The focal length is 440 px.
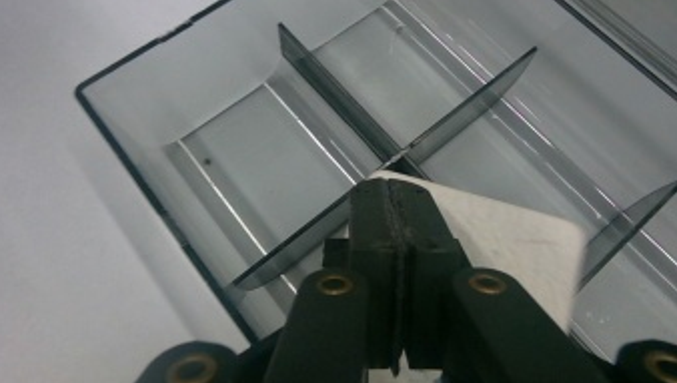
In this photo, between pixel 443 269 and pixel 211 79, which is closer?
pixel 443 269

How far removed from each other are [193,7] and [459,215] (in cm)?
14.1

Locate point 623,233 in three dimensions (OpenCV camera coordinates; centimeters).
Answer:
(9.3, 1.4, 13.9)

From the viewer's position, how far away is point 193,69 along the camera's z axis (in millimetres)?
165

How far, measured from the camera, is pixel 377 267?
0.077 metres

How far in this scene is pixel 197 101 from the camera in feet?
0.530

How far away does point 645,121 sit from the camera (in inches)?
6.17

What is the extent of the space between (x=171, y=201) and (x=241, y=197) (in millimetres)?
24

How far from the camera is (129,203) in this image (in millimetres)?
150

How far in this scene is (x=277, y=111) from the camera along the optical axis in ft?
0.522

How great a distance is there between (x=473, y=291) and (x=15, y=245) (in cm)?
15.0

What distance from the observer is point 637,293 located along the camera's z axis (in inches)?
5.41

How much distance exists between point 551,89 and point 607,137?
0.026 meters

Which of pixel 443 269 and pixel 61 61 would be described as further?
pixel 61 61

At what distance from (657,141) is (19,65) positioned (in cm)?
24.0

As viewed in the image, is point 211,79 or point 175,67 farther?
point 211,79

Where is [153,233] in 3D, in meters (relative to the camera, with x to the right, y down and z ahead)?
(-0.062, 0.014, 0.146)

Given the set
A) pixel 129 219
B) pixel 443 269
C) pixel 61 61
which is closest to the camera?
pixel 443 269

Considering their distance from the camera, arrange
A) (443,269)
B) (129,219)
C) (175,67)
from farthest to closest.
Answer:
(129,219)
(175,67)
(443,269)

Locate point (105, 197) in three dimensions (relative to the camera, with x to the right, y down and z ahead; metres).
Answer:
(-0.080, 0.002, 0.151)

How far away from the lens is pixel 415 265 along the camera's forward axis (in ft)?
0.247

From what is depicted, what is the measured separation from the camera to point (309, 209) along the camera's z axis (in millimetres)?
147

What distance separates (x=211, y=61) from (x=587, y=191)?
0.145m
